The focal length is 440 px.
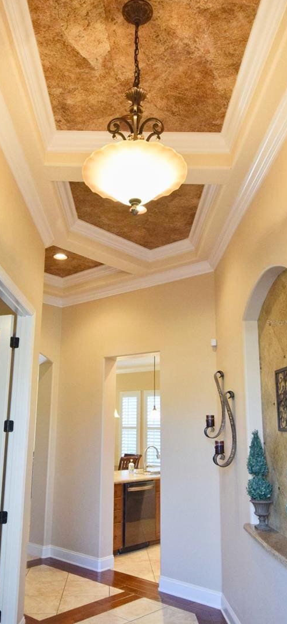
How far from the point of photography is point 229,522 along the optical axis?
3.63m

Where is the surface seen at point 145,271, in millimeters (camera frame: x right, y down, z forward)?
(25, -453, 4923)

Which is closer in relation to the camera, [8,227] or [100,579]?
[8,227]

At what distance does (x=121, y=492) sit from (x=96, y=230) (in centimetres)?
323

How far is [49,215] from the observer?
361cm

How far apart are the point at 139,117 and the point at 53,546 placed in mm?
4933

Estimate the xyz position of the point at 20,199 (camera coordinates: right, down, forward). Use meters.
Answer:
(-0.83, -0.75, 2.98)

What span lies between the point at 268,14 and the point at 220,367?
9.29 ft

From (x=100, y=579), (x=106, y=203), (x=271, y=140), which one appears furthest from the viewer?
(x=100, y=579)

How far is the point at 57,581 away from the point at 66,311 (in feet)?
10.2

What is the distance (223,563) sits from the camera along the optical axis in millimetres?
3818

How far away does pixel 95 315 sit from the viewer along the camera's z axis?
5510 millimetres

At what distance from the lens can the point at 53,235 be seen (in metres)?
4.00

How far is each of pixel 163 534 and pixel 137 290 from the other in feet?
8.53

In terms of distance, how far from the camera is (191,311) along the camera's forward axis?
4632mm

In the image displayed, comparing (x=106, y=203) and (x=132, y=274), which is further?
(x=132, y=274)

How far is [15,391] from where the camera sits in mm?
3209

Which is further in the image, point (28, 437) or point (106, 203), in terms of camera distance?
point (106, 203)

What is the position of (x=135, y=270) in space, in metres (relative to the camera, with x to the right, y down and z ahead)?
(-0.08, -0.46, 4.89)

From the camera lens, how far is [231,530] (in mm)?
3557

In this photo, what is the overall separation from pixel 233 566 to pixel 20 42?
3.79 meters

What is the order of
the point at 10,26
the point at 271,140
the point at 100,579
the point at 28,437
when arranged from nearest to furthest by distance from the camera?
the point at 10,26 → the point at 271,140 → the point at 28,437 → the point at 100,579

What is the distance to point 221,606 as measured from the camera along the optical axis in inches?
148
